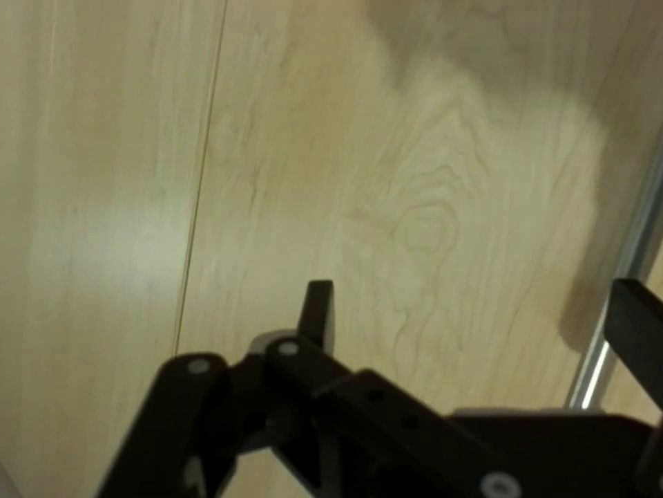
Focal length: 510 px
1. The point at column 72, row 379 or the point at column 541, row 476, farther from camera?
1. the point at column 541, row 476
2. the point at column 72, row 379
2
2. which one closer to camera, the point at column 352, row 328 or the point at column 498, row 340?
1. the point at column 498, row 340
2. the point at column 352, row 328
1
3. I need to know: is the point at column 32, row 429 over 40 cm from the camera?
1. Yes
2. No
1
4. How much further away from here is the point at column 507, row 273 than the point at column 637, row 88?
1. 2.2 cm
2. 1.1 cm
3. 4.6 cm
3
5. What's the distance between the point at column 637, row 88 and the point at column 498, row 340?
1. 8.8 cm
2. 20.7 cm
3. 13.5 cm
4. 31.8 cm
3
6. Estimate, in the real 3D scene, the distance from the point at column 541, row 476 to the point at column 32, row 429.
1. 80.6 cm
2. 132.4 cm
1
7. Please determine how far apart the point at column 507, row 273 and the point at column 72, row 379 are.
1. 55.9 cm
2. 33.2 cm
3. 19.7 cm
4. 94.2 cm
1
